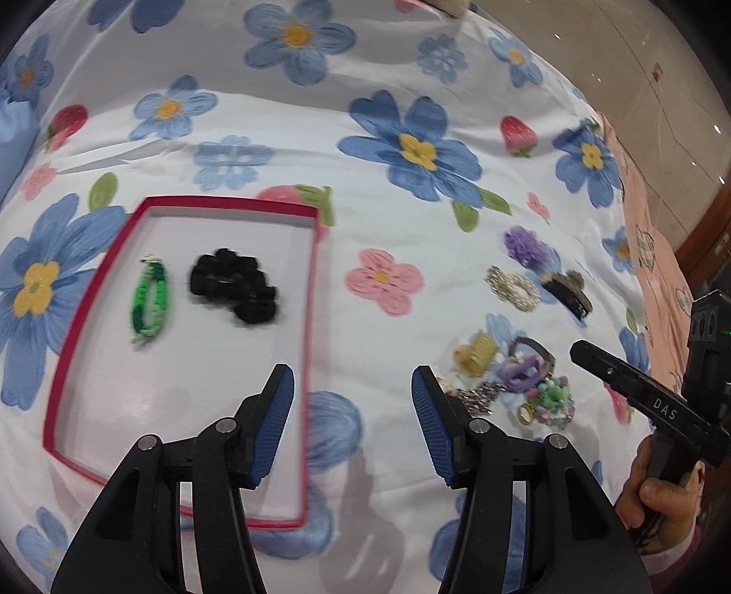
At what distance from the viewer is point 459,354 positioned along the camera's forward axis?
0.828 ft

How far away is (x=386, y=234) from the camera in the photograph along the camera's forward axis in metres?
0.322

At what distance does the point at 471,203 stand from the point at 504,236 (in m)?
0.079

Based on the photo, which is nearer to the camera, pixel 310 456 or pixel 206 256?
pixel 310 456

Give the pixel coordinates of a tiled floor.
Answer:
[662, 68]

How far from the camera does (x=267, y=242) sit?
28.3 cm

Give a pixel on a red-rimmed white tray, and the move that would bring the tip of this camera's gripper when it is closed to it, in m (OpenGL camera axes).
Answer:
[285, 350], offset (-0.054, -0.005, -0.091)

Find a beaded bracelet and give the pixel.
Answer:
(551, 402)

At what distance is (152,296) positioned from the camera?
0.692 ft

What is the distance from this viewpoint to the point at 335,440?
186 millimetres

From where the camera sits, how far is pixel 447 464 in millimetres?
70

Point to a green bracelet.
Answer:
(151, 299)

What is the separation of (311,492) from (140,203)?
0.336 metres

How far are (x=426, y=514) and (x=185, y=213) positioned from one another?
0.374 m

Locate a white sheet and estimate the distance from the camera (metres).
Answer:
(365, 114), 0.418 metres

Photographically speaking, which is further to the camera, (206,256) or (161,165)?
(161,165)

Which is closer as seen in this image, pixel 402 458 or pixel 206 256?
pixel 402 458

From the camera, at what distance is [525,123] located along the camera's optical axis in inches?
18.46

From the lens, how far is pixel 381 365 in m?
0.232

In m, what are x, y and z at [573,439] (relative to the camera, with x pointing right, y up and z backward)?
(0.249, -0.157, -0.215)

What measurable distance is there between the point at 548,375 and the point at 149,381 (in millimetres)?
382

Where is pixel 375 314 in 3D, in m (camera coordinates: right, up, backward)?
(0.021, -0.013, -0.261)
